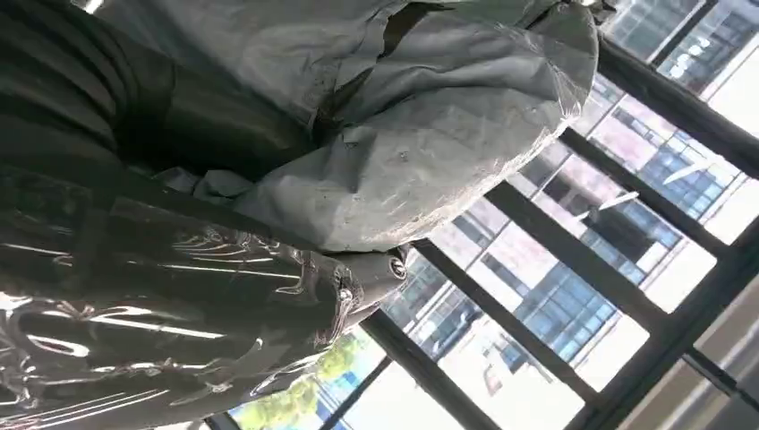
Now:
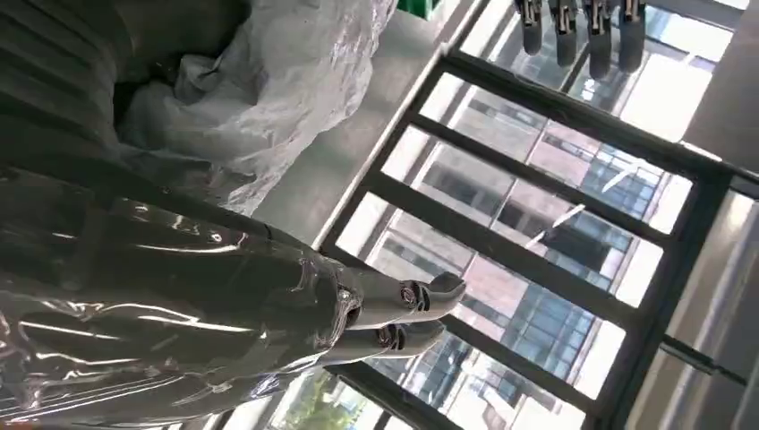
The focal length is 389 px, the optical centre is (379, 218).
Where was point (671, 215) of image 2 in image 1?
[740, 223]
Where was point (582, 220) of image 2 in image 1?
[631, 208]
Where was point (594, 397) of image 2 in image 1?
[598, 389]
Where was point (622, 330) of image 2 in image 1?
[646, 331]
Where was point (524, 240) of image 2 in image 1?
[565, 216]
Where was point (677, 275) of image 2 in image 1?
[723, 287]
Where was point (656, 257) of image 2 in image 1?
[706, 265]
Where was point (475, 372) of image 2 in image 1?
[484, 332]
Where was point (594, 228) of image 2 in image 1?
[643, 219]
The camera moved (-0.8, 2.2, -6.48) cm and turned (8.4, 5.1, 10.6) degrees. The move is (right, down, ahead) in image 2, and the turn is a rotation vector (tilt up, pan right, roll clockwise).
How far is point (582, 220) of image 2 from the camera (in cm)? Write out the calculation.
Match in image 1: (631, 208)
Lens distortion: small
Without the rotation = (631, 208) rotated by (-8.4, -5.1, -10.6) degrees = (584, 223)
Disparity in y = 223 - 220 = 3 px, too small to triangulate
Estimated depth ≈ 270.0 cm
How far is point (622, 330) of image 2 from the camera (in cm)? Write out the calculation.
Match in image 1: (646, 331)
Lens distortion: small
Without the rotation = (646, 331) rotated by (-8.4, -5.1, -10.6) degrees = (629, 338)
Disparity in y = 338 - 330 = 8 px, too small to triangulate
Estimated depth ≈ 245.0 cm
